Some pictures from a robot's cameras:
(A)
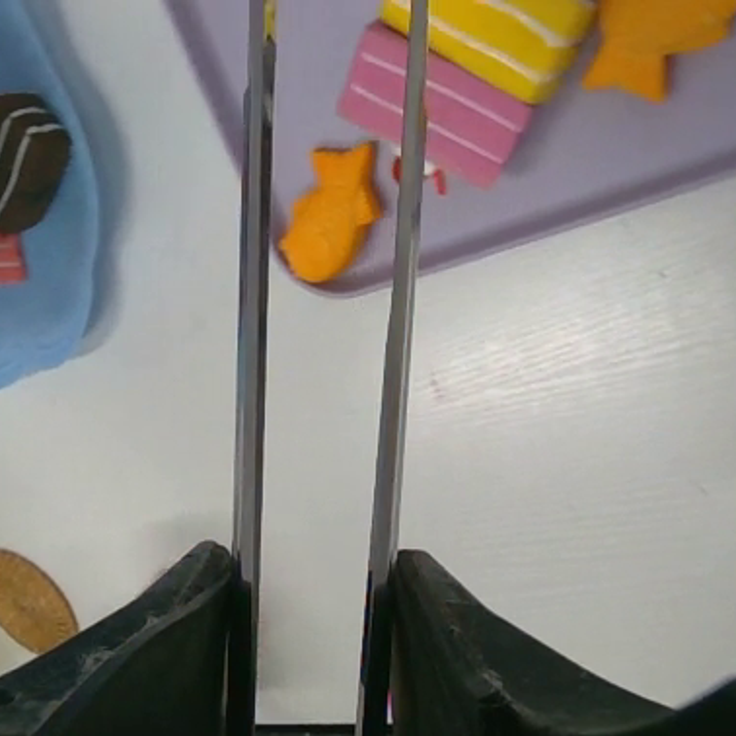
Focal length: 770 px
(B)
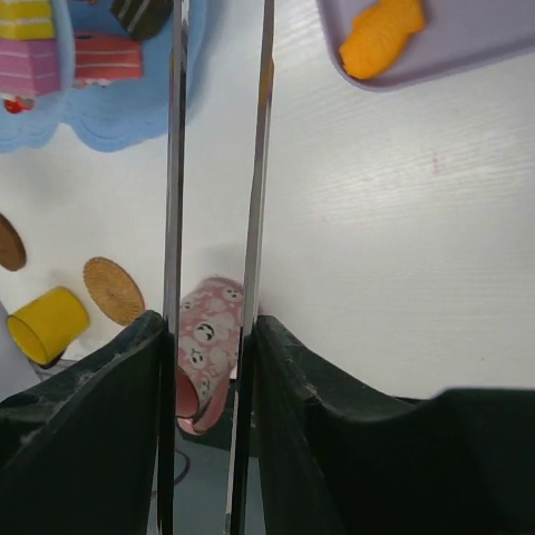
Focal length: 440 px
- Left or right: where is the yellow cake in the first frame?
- right
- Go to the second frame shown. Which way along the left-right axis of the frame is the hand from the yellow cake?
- right
